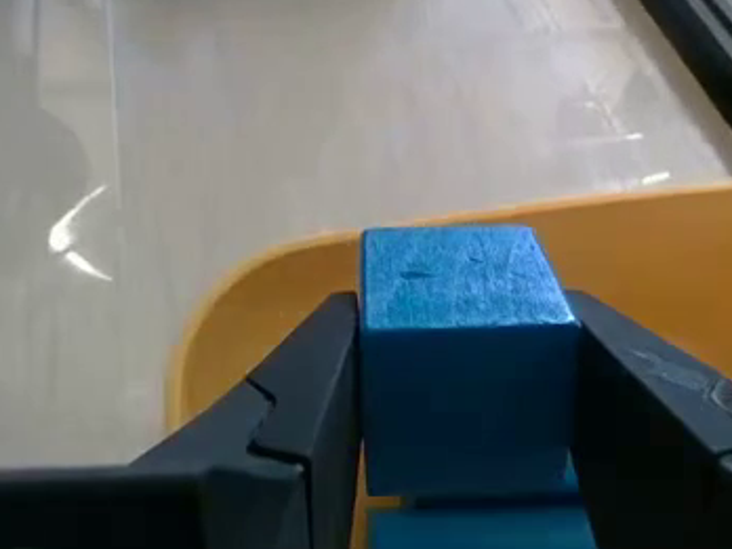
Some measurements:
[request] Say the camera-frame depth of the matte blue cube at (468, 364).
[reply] 8.8cm
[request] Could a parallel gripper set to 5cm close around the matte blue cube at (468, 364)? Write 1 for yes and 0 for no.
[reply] 1
